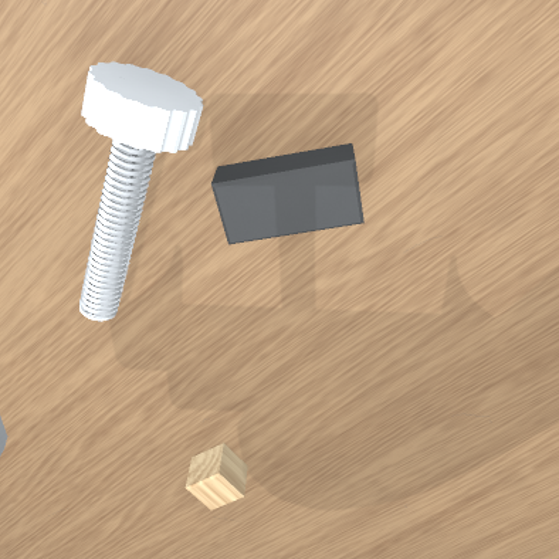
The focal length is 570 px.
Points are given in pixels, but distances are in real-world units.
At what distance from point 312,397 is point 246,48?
0.172m

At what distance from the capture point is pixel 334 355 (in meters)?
0.281

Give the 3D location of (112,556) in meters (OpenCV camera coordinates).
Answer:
(-0.109, 0.182, 0.380)

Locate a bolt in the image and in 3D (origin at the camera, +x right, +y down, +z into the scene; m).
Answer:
[138,122], at (-0.045, -0.050, 0.185)

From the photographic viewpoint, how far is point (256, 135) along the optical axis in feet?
0.733

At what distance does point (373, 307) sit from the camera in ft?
0.867

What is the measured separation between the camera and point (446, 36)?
0.660 feet

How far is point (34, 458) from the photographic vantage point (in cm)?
33.1

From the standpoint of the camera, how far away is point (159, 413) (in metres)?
0.307

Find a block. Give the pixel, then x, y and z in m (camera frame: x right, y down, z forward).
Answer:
(288, 195), at (0.004, -0.031, 0.214)

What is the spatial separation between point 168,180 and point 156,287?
5.3cm

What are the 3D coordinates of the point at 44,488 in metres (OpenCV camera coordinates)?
(-0.139, 0.124, 0.345)

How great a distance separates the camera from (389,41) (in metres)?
0.203

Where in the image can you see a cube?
[217,477]

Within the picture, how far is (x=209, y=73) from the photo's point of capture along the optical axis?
212mm

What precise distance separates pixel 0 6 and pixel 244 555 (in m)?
0.331

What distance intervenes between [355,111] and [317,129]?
16 mm
